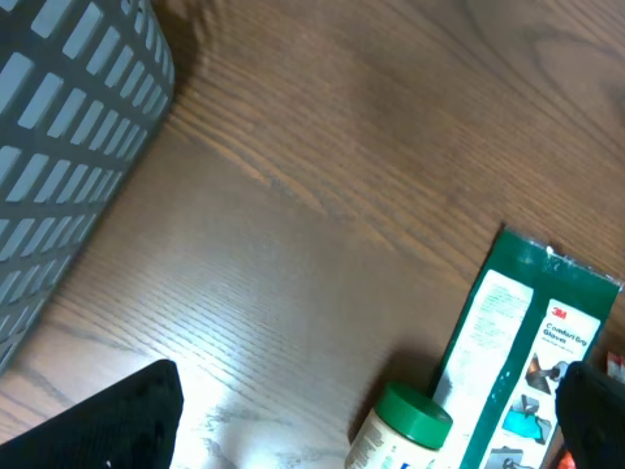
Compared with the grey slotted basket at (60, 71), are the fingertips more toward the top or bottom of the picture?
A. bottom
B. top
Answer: A
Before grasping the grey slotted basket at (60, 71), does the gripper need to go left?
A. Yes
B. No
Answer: A
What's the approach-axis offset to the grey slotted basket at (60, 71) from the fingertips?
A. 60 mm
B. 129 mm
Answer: B
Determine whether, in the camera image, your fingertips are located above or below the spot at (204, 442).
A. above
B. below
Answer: A
